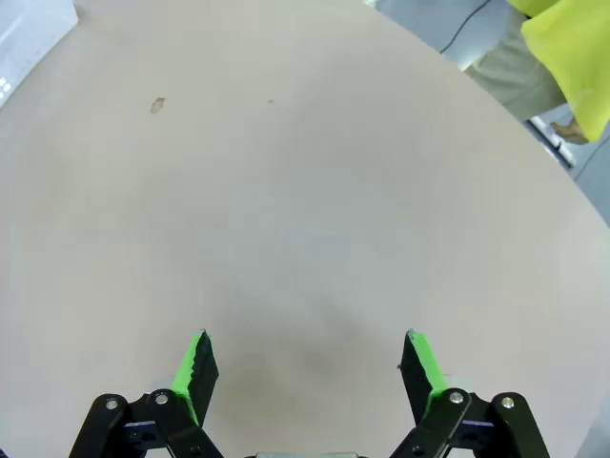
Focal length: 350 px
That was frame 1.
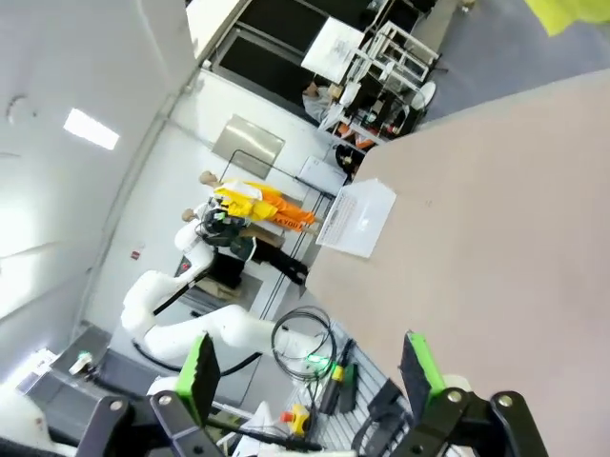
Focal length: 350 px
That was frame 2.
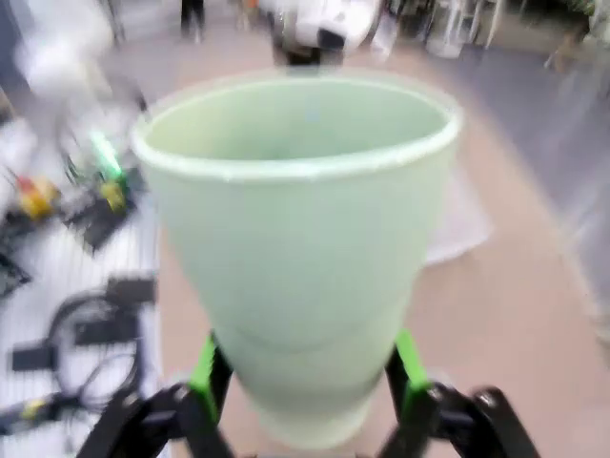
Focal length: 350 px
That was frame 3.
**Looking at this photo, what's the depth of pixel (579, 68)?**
257.5 centimetres

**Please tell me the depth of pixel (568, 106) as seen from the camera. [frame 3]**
211.9 centimetres

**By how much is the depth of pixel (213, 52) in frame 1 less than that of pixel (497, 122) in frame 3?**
165.8 centimetres

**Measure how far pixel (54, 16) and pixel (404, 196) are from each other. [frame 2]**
198.1 centimetres

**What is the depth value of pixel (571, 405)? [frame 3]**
33.0 centimetres

